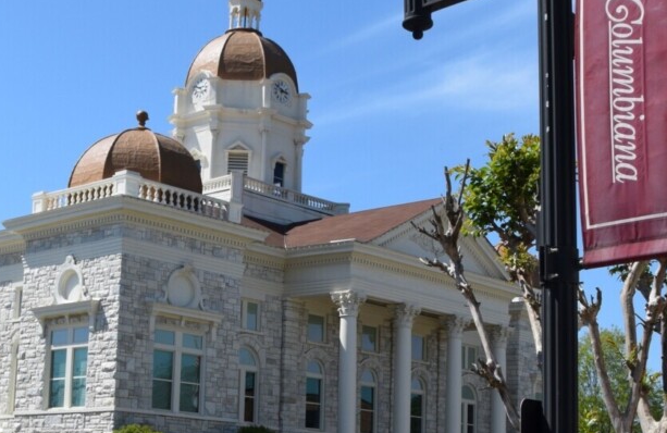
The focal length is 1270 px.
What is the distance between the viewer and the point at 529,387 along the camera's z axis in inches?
2247

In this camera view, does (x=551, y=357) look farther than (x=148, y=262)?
No

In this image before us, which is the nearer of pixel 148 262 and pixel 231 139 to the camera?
pixel 148 262

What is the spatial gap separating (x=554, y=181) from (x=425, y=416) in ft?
156

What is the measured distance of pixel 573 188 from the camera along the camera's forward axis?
17.9ft

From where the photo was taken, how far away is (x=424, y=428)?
52.0 meters

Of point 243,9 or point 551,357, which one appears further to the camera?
point 243,9

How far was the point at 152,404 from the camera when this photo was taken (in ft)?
136

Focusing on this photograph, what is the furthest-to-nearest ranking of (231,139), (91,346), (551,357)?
(231,139) > (91,346) > (551,357)

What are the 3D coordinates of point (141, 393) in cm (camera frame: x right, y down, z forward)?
(-615, 567, 4091)

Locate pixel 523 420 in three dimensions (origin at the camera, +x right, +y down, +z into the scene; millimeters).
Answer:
(806, 863, 5388)

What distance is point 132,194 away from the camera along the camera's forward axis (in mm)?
42288

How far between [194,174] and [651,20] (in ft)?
133

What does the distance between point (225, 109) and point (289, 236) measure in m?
7.96

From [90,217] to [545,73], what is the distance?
37.5 meters

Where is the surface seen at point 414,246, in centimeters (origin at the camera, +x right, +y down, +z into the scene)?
(313, 116, 4924)

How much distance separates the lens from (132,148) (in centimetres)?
4492

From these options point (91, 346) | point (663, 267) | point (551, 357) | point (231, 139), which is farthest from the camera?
point (231, 139)

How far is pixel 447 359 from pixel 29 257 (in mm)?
17137

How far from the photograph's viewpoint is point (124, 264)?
135 ft

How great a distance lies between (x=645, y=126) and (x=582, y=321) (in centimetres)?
820

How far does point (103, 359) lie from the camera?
4082 cm

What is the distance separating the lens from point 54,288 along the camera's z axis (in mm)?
43101
